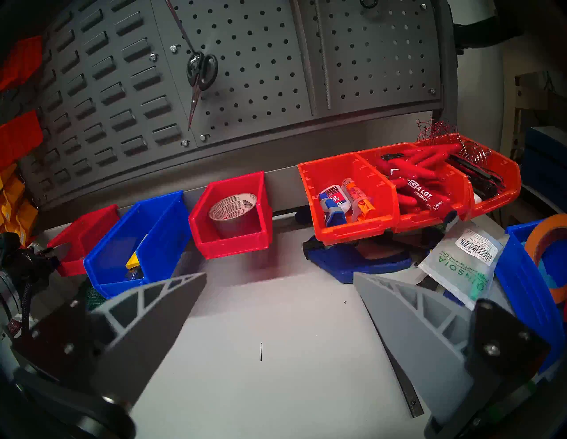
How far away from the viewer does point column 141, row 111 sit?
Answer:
34.4 centimeters
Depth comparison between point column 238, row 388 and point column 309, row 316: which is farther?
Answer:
point column 309, row 316
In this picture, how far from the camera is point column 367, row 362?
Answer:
22.9 centimeters
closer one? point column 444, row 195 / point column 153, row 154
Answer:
point column 444, row 195
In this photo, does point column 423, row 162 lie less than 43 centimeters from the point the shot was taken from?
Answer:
yes
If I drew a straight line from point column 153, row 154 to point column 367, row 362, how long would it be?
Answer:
47.4 centimeters
